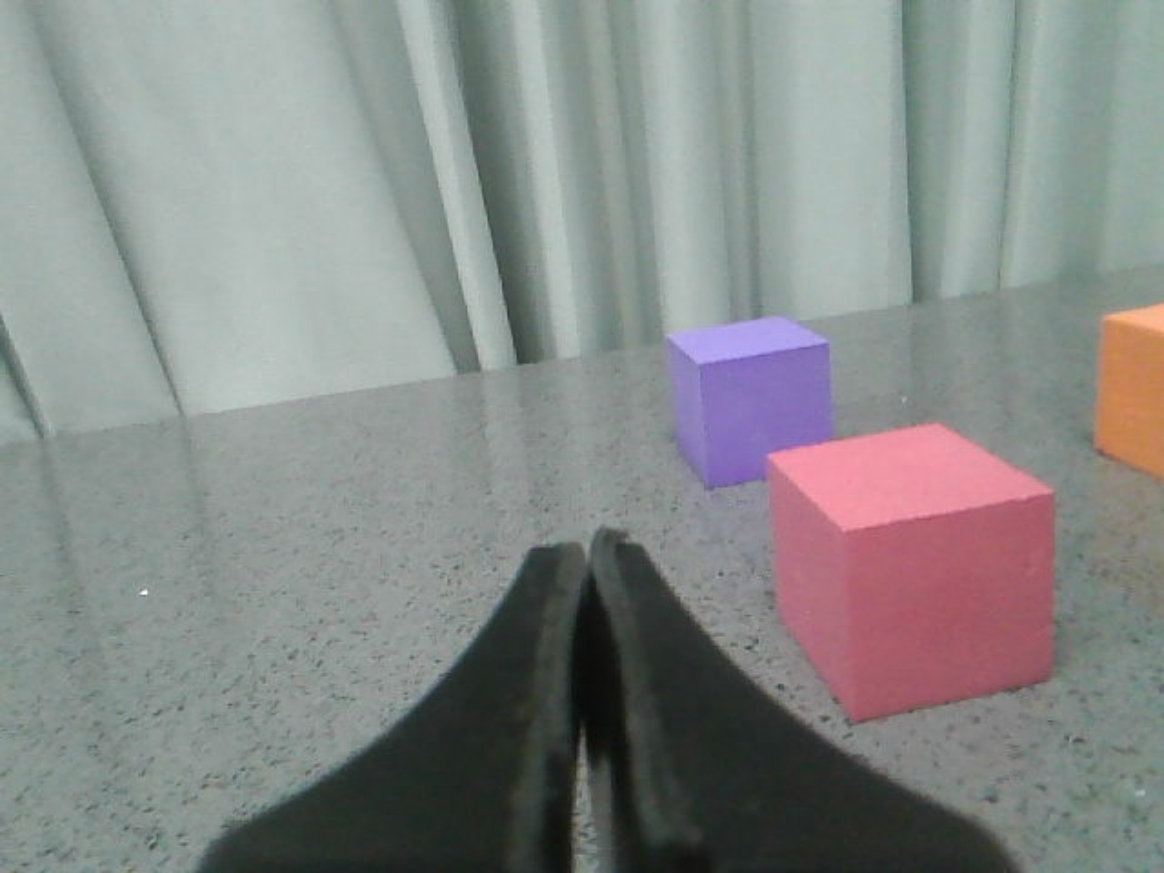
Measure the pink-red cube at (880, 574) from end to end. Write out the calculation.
Physical size ~ 8.4 cm
Opposite edges: (778, 593), (1053, 543)
Size in pixels = sqrt((1053 - 778)**2 + (593 - 543)**2) = 280 px
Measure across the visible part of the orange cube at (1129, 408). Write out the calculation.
Physical size ~ 6.3 cm
Opposite edges: (1129, 311), (1129, 462)
Size in pixels = 462 - 311 = 151 px
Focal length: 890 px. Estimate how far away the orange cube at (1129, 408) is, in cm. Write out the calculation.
Distance from the camera = focal length * physical size / size in pixels = 890 * 6.3 / 151 = 37.1 cm
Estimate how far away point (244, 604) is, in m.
0.358
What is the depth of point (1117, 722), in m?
0.234
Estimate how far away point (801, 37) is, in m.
0.621
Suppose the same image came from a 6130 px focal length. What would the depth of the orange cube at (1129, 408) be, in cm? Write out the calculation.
Distance from the camera = focal length * physical size / size in pixels = 6130 * 6.3 / 151 = 255.8 cm
